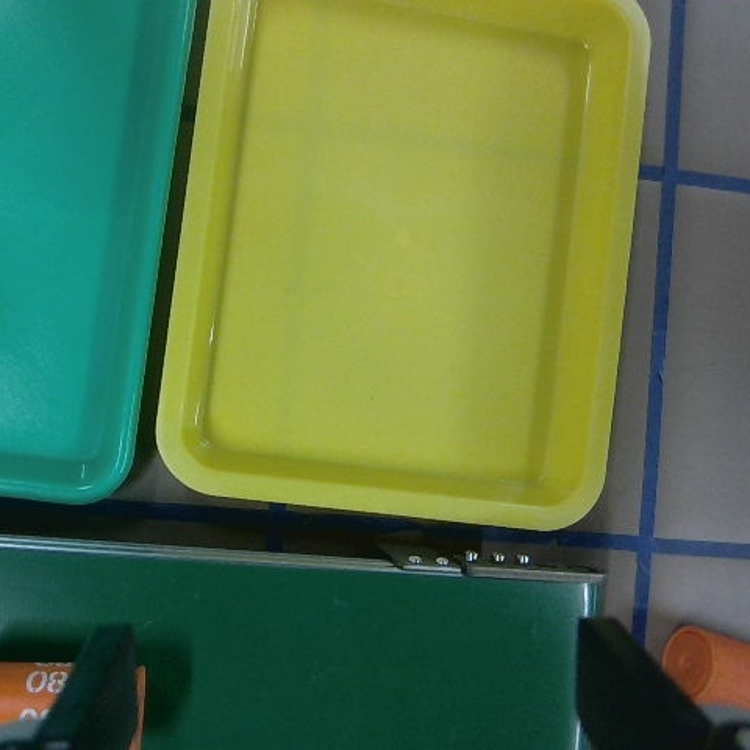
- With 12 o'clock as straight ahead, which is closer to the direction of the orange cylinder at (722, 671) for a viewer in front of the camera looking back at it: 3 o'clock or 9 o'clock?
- 9 o'clock
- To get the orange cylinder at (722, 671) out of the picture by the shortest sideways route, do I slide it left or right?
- right
